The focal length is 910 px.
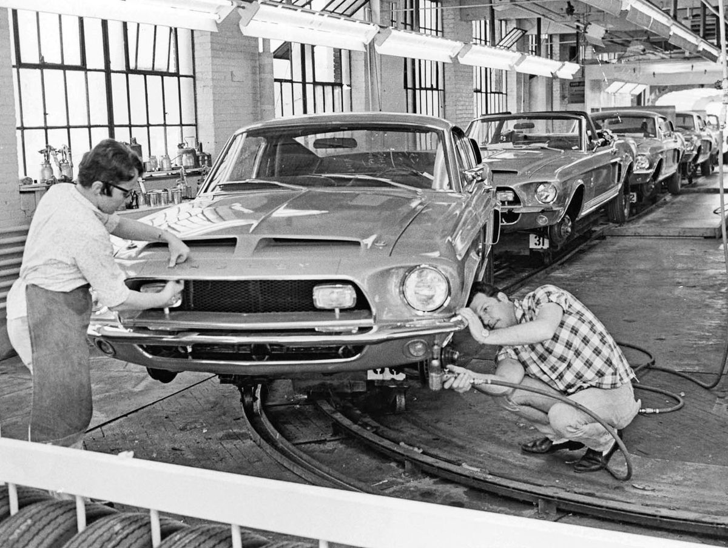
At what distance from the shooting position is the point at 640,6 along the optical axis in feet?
40.1

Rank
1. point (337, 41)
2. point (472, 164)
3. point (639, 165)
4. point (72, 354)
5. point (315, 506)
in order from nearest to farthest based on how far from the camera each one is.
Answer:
point (315, 506)
point (72, 354)
point (472, 164)
point (337, 41)
point (639, 165)

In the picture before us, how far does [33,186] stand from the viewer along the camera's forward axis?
26.6ft

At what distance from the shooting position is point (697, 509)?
3805 mm

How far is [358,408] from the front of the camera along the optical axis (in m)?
5.29

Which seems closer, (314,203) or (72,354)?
(72,354)

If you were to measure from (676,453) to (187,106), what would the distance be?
330 inches

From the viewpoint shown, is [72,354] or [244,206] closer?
[72,354]

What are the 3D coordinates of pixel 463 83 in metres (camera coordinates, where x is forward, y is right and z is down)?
(20.64, 2.26, -4.31)

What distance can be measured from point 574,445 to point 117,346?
2.29m

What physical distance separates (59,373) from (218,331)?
2.78 feet

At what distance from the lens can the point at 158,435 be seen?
16.6ft

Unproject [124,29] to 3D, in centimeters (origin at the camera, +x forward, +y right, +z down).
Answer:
(1022, -268, -275)

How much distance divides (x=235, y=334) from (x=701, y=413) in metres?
2.69

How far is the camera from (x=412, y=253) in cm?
414

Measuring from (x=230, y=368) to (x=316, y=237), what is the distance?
0.72m

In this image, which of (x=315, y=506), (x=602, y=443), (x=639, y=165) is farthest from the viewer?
(x=639, y=165)

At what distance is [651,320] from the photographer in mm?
7430

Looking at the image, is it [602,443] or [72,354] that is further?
[602,443]

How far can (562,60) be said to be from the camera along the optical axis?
30.3 m

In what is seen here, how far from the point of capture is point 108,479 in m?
2.01

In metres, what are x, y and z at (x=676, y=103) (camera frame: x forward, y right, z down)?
(47.38, 16.27, -8.85)

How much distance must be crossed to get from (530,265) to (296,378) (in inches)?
258
